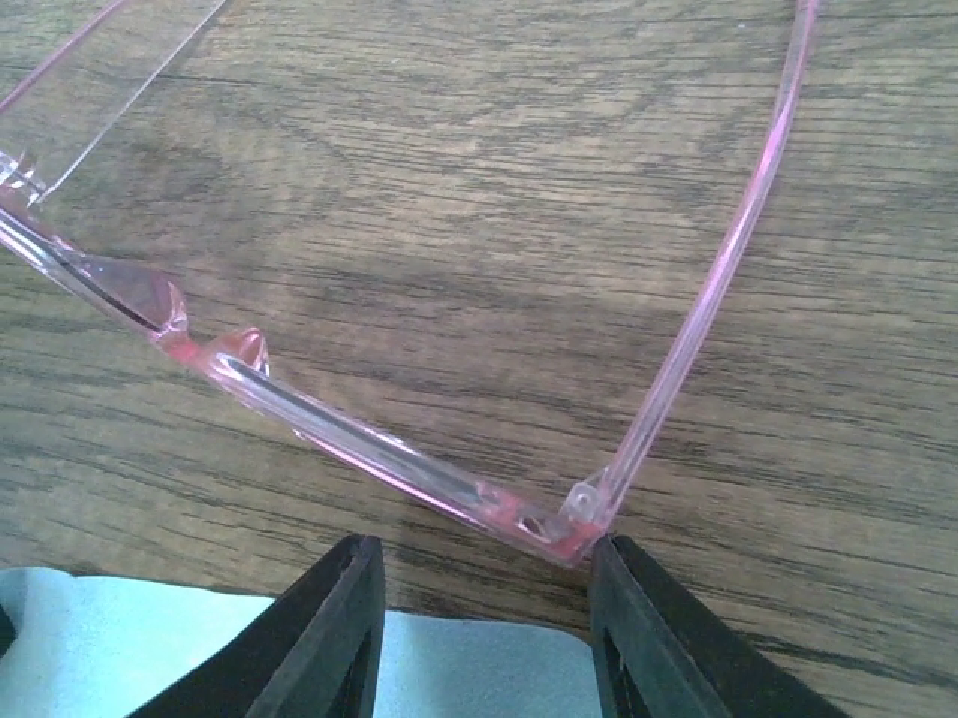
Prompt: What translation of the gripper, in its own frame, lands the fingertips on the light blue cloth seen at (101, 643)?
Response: left: 0.080 m, down: 0.033 m, forward: 0.011 m

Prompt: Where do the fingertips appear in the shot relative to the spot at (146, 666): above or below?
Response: above

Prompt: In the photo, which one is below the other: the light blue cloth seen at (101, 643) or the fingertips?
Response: the light blue cloth seen at (101, 643)

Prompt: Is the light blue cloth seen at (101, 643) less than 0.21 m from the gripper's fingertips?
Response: yes

